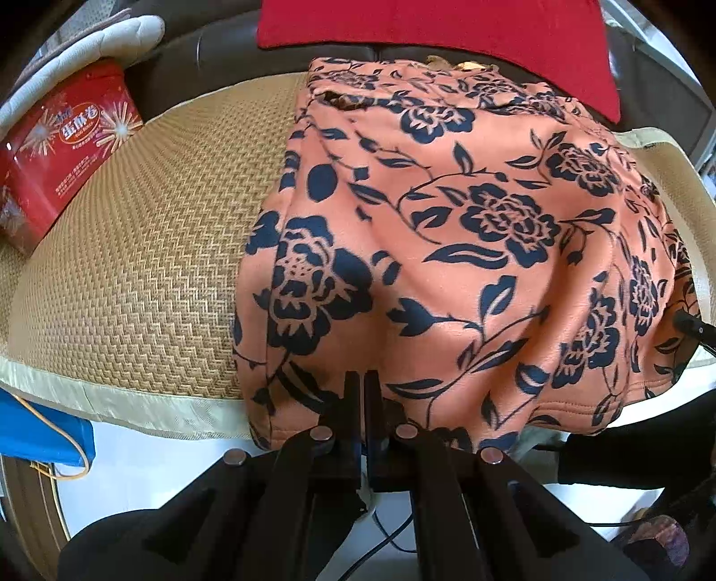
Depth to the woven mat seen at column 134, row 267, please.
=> 208 millimetres
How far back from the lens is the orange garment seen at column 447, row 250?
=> 208 millimetres
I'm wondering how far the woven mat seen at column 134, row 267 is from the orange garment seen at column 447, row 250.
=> 296 millimetres
